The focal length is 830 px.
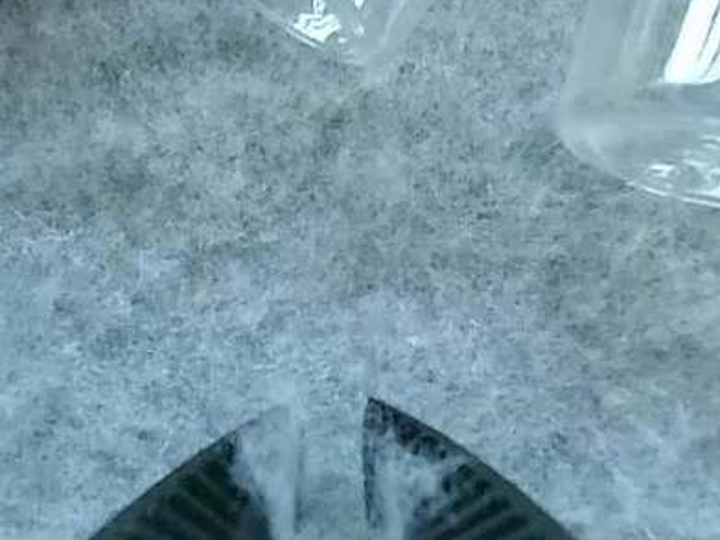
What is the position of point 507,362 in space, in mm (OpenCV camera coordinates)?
(23, 14, 129)

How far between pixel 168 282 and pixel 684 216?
0.270 feet

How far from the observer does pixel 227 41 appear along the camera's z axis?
142mm

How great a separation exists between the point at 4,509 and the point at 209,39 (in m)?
0.085

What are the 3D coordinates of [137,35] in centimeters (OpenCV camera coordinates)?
(-3.8, -4.0, 14.3)

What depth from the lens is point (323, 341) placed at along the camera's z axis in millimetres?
133

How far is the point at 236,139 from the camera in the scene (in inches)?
5.47

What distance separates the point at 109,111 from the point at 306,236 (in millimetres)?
41

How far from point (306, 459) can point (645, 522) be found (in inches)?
2.02

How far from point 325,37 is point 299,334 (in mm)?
50

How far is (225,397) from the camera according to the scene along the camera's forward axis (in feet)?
0.436

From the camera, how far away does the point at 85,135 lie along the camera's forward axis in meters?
0.142

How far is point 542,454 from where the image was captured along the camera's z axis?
4.97 inches

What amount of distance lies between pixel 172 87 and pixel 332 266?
0.136ft

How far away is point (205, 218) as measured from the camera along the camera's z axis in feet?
0.451

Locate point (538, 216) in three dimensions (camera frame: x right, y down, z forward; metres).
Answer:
(0.028, -0.008, 0.132)

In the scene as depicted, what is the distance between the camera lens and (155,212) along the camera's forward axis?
0.455ft

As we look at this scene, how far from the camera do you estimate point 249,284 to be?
0.443ft
